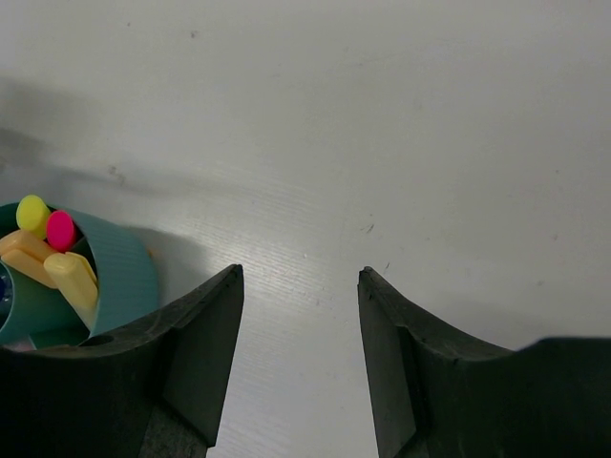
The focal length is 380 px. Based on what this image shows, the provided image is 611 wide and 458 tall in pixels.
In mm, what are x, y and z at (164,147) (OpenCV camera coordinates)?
(-150, -80, 376)

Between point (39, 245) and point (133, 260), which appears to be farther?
point (133, 260)

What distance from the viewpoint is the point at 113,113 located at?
0.394 m

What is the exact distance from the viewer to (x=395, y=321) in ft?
0.293

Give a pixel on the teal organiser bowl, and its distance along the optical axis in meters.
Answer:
[129,272], 0.295 meters

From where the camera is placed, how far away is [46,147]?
40.1cm

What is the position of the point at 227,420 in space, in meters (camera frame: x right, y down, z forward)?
(-0.074, 0.167, 0.320)

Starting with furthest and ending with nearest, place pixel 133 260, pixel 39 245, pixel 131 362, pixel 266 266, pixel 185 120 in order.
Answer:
1. pixel 185 120
2. pixel 266 266
3. pixel 133 260
4. pixel 39 245
5. pixel 131 362

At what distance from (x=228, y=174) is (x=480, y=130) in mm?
232

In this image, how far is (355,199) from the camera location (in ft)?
1.096

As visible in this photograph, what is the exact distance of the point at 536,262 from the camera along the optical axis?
0.300 m

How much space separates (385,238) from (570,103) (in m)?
0.195

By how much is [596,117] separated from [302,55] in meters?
0.266

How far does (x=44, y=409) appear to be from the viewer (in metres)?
0.047

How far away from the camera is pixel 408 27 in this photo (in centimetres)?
35.4

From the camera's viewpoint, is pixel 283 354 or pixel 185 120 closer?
pixel 283 354

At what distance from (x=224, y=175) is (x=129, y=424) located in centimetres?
31.3

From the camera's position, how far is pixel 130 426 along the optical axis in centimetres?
6.4
